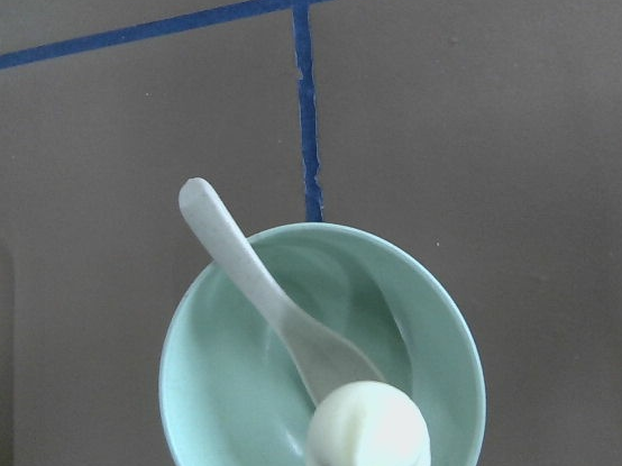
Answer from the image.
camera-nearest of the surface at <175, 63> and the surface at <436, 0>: the surface at <436, 0>
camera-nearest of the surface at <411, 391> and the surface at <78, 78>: the surface at <411, 391>
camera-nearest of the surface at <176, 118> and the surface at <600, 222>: the surface at <600, 222>
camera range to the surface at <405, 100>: 10.6 inches
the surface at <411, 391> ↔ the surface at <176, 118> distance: 7.8 inches
